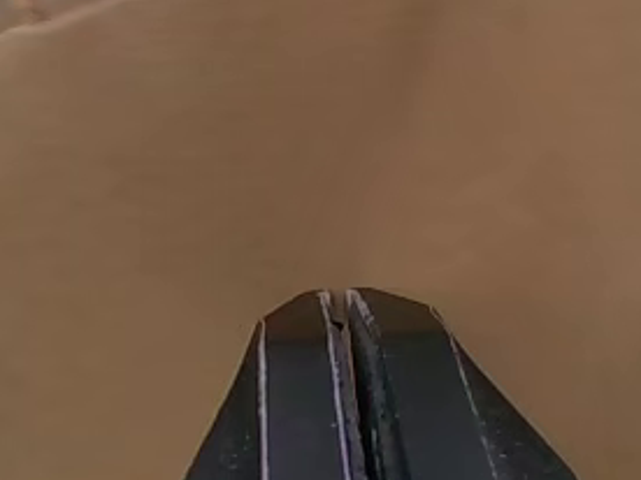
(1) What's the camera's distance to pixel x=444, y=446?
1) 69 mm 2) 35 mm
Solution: 1)
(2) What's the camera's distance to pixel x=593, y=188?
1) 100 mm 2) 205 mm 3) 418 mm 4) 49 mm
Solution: 1)
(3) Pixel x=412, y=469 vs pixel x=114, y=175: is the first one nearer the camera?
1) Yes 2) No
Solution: 1)
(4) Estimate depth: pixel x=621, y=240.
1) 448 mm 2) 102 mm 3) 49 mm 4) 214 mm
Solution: 2)
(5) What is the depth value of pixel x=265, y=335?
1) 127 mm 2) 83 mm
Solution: 2)
